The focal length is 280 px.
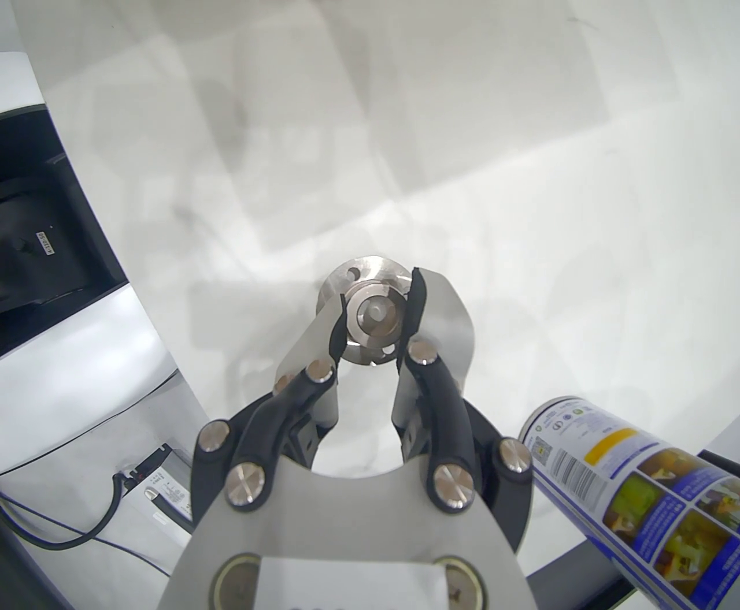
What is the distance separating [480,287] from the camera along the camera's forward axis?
16.1cm

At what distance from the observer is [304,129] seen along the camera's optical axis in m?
0.142

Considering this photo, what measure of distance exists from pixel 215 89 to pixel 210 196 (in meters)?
0.054

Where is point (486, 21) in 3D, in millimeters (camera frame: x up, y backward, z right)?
(160, -146, 77)

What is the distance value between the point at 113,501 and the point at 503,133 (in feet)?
3.591

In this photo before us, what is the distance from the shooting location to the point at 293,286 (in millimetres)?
149

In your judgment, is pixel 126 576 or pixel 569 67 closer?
pixel 569 67

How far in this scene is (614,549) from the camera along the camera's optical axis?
0.349ft

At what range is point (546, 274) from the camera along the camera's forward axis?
0.543 feet

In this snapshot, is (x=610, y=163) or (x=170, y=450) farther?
(x=170, y=450)

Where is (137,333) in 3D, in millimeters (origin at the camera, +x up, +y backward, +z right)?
(-52, -388, -308)

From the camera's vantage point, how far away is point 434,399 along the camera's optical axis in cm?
7.1

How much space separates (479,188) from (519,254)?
0.152ft

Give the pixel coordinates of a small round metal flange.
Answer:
(371, 279)

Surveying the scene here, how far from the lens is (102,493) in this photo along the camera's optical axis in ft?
2.254

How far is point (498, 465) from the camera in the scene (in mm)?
63

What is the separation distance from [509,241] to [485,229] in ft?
0.056

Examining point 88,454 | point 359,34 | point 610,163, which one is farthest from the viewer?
point 88,454
